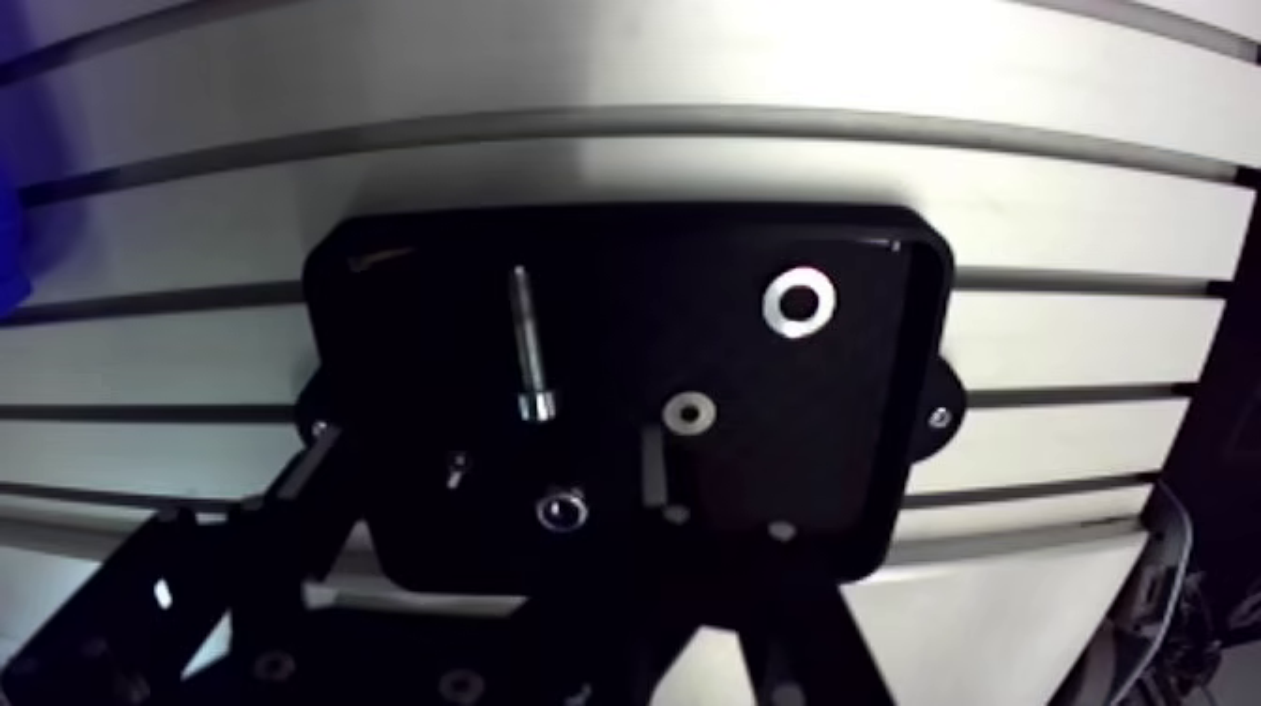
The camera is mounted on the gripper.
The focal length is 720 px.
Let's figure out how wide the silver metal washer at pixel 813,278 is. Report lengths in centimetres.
around 2.3cm
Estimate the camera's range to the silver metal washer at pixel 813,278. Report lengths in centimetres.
around 21.7cm
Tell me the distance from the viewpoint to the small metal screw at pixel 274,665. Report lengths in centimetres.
around 8.1cm
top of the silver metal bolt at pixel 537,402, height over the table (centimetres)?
around 1.9cm
